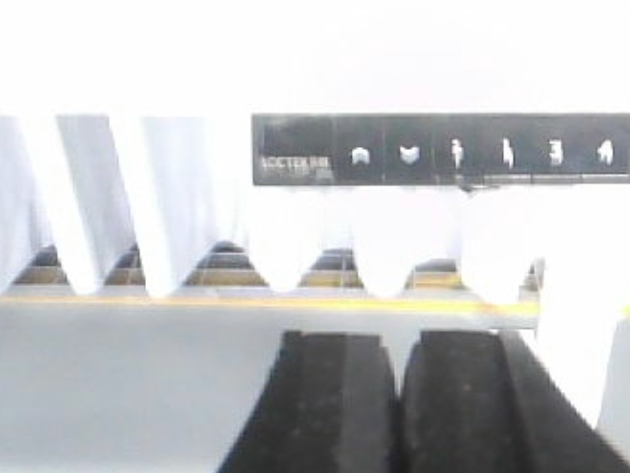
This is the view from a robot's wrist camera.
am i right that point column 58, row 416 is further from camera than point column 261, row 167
Yes.
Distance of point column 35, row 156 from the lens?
4.1 ft.
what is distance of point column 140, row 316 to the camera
4.4 ft.
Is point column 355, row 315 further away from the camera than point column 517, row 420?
Yes.
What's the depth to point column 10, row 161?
4.3 ft.
